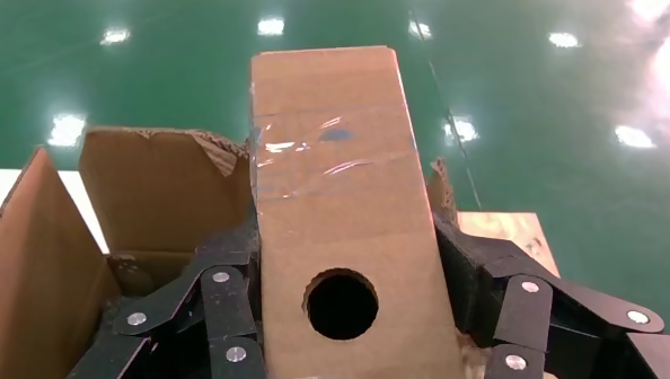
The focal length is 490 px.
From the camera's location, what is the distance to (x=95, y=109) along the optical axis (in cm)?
161.8

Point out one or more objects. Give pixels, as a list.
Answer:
- box [341, 238]

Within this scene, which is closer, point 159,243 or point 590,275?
point 159,243

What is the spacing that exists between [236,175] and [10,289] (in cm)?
17.4

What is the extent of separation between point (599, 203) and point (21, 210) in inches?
67.89

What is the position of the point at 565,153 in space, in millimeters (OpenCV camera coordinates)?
(819, -125, 1790)

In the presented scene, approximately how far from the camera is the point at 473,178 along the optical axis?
168.6 centimetres

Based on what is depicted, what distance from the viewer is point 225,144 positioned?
1.225ft

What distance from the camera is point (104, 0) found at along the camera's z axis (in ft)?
6.572

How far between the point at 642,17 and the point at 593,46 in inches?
16.14

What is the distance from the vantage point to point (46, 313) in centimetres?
34.8

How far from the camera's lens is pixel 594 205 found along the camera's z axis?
165.4cm

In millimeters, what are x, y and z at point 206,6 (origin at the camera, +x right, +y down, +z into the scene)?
(-538, -766, 2060)

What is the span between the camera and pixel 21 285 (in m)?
0.319

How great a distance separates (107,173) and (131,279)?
13.9 cm

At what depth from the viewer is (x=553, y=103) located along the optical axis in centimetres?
196.2

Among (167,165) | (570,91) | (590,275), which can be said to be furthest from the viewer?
(570,91)

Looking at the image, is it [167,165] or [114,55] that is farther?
[114,55]
